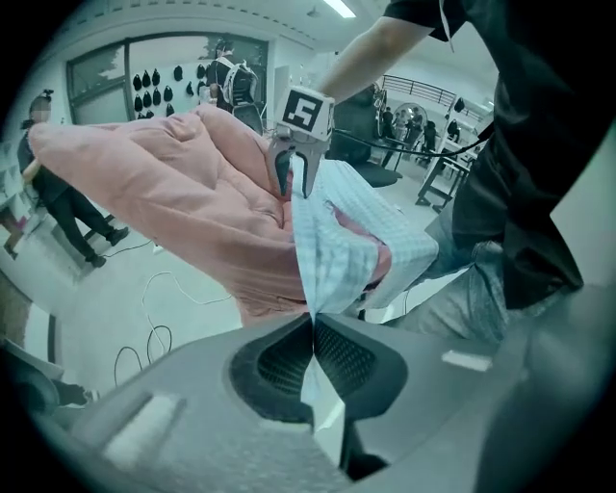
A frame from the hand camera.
The 3D distance between point [408, 298] and point [291, 114] comes to 113.8 cm.
The segment joining point [335, 178] and point [410, 124] has a length of 317.3 cm.
As the crow flies, point [422, 252] to point [348, 116] is 134.2 cm.
Comparing point [408, 298] with point [335, 178], the nearer to the camera is point [335, 178].
